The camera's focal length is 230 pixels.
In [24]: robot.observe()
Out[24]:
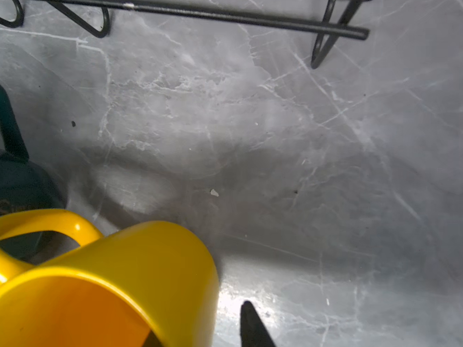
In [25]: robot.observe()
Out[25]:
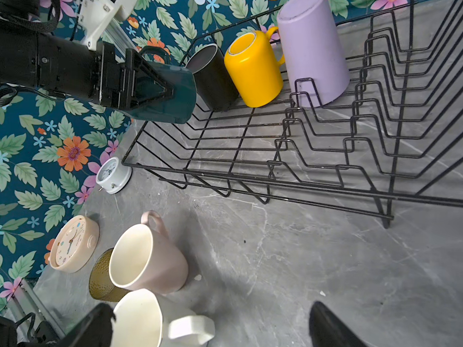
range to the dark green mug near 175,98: 332 mm
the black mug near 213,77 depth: 449 mm
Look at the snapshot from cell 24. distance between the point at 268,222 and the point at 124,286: 111 mm
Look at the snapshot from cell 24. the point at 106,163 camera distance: 165 mm
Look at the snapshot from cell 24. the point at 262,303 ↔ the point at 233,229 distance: 50 mm
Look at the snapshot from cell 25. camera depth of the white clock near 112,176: 553 mm
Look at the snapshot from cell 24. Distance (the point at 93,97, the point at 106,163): 48 mm
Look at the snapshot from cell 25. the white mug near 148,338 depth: 266 mm
